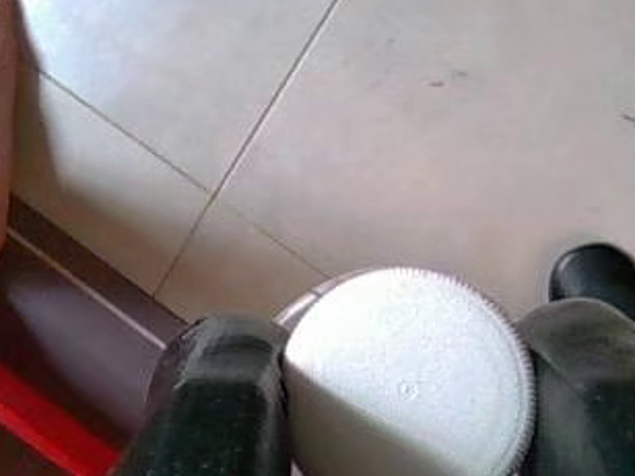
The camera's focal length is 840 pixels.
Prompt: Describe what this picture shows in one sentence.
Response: Seen from above, a round white lid with a ribbed edge sits between two dark gripper fingers, over a light tiled floor with a dark baseboard and something red at the lower left.

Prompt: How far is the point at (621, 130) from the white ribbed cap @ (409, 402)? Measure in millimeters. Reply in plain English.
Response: The vector from the point at (621, 130) to the white ribbed cap @ (409, 402) has a length of 579 millimetres.

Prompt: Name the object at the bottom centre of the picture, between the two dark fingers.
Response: A white ribbed cap

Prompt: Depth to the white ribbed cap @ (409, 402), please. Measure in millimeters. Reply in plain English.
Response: Along the camera's viewing axis, the white ribbed cap @ (409, 402) is 85 millimetres out.

